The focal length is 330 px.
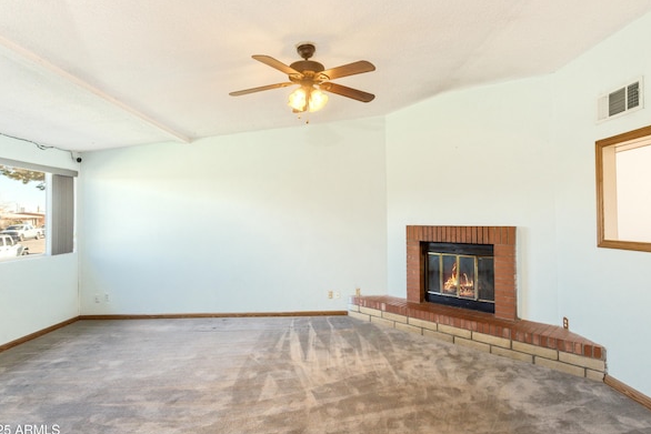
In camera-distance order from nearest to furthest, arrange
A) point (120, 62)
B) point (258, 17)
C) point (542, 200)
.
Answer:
1. point (258, 17)
2. point (120, 62)
3. point (542, 200)

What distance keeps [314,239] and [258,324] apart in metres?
1.34

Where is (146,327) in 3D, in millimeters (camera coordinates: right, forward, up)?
(-2295, 4295, -1425)

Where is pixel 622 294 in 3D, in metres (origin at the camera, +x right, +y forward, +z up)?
(2.32, 2.49, -0.61)

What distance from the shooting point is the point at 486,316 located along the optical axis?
11.6ft

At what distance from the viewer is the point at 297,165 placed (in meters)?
4.66

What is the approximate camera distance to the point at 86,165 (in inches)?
189

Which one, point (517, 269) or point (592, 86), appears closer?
point (592, 86)

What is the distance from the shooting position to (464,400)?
2411mm

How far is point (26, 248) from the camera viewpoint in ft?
13.6

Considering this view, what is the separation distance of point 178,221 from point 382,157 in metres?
3.02

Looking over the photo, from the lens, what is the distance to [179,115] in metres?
3.76

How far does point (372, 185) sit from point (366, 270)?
118 centimetres

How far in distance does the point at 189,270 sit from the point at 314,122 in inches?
107

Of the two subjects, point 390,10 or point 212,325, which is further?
point 212,325

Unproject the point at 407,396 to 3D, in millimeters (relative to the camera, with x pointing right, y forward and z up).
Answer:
(620, 2473, -1361)

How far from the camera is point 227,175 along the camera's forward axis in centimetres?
471

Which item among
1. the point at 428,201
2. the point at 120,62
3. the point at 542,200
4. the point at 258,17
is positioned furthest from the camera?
the point at 428,201

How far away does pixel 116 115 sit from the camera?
3482 mm

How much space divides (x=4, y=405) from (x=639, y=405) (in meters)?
4.66

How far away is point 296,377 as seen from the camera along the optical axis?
9.26 feet

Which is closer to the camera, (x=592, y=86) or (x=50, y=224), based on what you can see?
(x=592, y=86)

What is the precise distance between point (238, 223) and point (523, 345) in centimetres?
369
